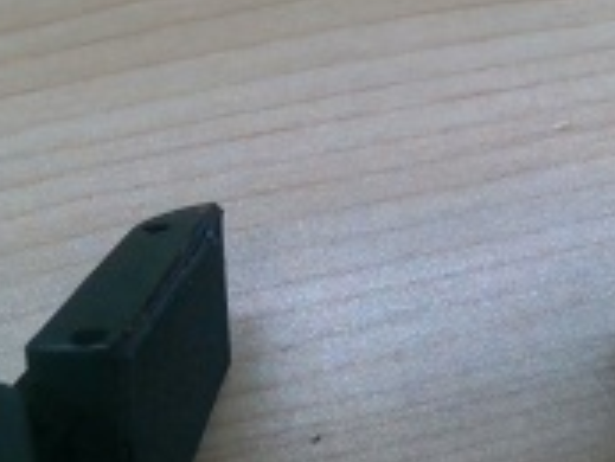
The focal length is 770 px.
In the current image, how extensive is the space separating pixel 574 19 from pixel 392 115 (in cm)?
4.0

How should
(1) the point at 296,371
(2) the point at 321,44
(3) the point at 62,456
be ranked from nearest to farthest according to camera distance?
1. (3) the point at 62,456
2. (1) the point at 296,371
3. (2) the point at 321,44

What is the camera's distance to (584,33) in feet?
0.438

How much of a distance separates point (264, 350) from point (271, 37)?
0.058 metres

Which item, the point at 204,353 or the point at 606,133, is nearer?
the point at 204,353

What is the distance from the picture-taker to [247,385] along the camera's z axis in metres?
0.106

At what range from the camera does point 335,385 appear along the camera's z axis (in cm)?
10.5

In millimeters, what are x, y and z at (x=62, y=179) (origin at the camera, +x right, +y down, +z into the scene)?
(-38, -8, 125)

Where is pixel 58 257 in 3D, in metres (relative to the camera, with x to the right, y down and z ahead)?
(-0.036, 0.004, 0.118)

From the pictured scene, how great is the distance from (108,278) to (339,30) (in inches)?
3.01

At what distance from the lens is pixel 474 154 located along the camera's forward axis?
12.2 centimetres

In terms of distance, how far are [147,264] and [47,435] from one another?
19 mm

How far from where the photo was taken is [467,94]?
12.8 centimetres

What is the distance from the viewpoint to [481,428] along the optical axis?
0.101 m

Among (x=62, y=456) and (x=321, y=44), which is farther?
(x=321, y=44)

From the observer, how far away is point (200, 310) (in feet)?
0.275

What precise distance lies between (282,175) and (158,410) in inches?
2.23

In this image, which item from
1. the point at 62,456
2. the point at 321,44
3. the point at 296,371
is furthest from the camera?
the point at 321,44

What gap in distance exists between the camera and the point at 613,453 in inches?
3.86

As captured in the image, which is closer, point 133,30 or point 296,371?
point 296,371

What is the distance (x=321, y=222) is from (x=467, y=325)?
0.027 metres

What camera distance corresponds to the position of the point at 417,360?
0.106 m

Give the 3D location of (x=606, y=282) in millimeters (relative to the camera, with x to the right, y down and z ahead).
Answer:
(44, 8, 110)
